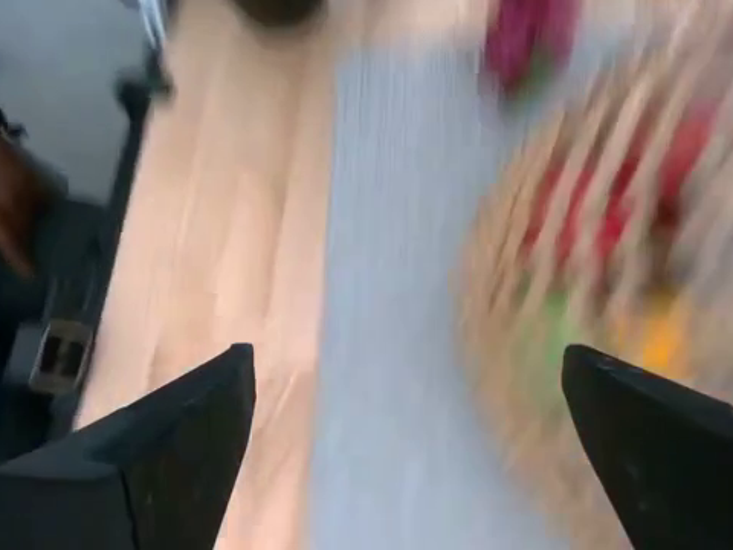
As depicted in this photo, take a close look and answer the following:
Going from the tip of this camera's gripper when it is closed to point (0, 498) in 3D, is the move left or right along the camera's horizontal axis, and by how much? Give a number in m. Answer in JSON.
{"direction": "left", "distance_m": 0.042}

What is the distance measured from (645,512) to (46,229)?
0.519 meters

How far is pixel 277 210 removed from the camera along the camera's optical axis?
1.377 ft

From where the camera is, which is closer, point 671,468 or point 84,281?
point 671,468

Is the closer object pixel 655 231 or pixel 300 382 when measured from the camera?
pixel 655 231

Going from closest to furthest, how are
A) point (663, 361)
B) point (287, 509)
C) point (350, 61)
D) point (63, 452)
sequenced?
point (63, 452)
point (663, 361)
point (287, 509)
point (350, 61)

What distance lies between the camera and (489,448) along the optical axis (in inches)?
13.37

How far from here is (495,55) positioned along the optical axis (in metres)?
0.390

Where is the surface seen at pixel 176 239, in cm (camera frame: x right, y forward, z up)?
(-16.4, 42.8, 3.1)

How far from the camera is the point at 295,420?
1.213 feet

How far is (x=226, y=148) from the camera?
445 mm

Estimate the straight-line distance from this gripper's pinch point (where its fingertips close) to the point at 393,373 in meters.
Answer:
0.264

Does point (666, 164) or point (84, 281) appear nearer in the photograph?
point (666, 164)

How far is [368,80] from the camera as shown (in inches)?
17.25

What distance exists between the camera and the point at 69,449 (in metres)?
0.061

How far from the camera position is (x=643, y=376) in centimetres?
8.8

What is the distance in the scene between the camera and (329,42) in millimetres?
457

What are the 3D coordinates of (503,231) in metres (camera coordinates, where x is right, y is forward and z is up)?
(0.086, 0.312, 0.027)

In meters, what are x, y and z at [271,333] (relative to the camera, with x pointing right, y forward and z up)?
(-0.075, 0.391, -0.046)

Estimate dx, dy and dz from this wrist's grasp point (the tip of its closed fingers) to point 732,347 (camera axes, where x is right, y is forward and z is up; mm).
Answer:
(188, 157, -21)

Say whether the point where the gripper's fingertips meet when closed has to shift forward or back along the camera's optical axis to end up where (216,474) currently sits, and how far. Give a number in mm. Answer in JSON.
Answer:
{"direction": "back", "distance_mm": 25}

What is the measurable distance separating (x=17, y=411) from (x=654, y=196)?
0.509 m

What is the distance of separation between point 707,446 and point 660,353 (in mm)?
241

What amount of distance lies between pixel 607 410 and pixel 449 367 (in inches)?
10.69

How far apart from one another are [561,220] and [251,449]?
272mm

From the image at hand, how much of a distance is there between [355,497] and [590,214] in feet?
0.811

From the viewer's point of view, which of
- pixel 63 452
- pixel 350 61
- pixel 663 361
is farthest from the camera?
pixel 350 61
